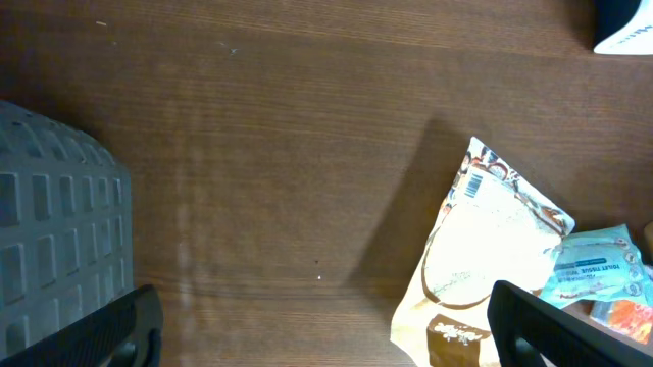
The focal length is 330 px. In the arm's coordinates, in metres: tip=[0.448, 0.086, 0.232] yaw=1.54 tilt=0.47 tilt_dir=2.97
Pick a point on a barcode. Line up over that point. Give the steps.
Barcode: pixel (476, 178)
Going straight down, the gripper lands at: (310, 218)
Error right in the picture ≈ 0.161 m
Error up in the picture ≈ 0.042 m
Picture right, in the arm's axes = (cos(yaw), sin(yaw)) = (cos(1.54), sin(1.54)) = (0.031, 1.000)
Picture up, in the arm's axes = (-sin(yaw), cos(yaw)) = (-1.000, 0.031)
Move = error right * picture right + error up * picture up = 0.161 * (0.031, 1.000) + 0.042 * (-1.000, 0.031) = (-0.037, 0.162) m
New position = tip + move = (0.448, 0.086) + (-0.037, 0.162) = (0.411, 0.248) m
Distance to move = sqrt((-0.037)^2 + 0.162^2) = 0.166 m
Lined up before moving (within 0.02 m)? 0.166 >= 0.02, so no
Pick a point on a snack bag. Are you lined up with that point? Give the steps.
Snack bag: pixel (599, 274)
Going straight down, the gripper lands at: (310, 218)
Error right in the picture ≈ 0.285 m
Error up in the picture ≈ -0.051 m
Picture right, in the arm's axes = (cos(yaw), sin(yaw)) = (cos(1.54), sin(1.54)) = (0.031, 1.000)
Picture up, in the arm's axes = (-sin(yaw), cos(yaw)) = (-1.000, 0.031)
Move = error right * picture right + error up * picture up = 0.285 * (0.031, 1.000) + (-0.051) * (-1.000, 0.031) = (0.060, 0.283) m
New position = tip + move = (0.448, 0.086) + (0.060, 0.283) = (0.508, 0.369) m
Distance to move = sqrt(0.060^2 + 0.283^2) = 0.289 m
Lined up (within 0.02 m)? 0.289 >= 0.02, so no
